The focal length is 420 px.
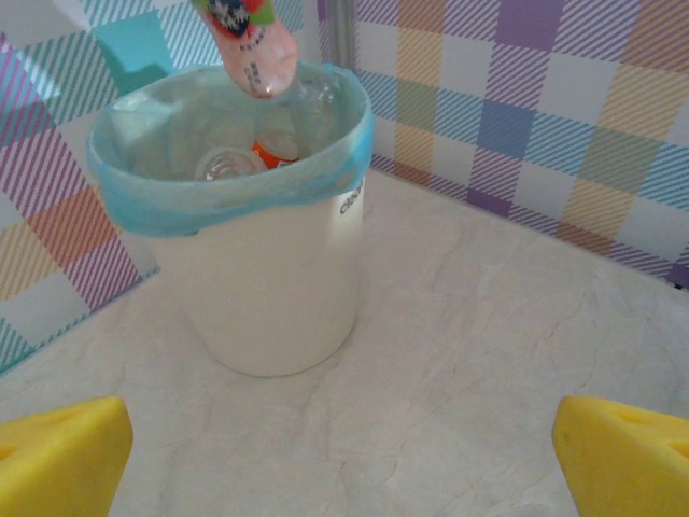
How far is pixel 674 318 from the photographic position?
1.814 feet

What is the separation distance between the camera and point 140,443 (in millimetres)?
476

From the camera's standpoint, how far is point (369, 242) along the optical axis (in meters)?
0.699

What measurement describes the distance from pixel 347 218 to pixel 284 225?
78 mm

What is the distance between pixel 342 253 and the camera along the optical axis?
1.419 feet

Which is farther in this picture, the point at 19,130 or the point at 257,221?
the point at 19,130

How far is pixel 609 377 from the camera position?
0.498 m

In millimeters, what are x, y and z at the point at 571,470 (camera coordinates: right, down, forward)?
(49, 44, 87)

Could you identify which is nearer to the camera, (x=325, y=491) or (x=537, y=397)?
(x=325, y=491)

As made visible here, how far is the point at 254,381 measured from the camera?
525 mm

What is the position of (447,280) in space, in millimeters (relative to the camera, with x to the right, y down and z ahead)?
(161, 31, 627)

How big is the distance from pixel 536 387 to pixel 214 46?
641 mm

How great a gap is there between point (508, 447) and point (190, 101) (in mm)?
526

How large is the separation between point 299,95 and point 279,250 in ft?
0.746

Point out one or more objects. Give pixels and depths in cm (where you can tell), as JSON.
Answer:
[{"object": "bin", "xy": [269, 291], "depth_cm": 40.2}, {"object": "pink bottle", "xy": [254, 49]}, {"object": "desk", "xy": [484, 323], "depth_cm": 56.6}]

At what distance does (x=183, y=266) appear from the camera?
0.381m

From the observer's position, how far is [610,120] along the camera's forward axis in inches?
23.45

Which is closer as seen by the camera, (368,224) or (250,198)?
(250,198)
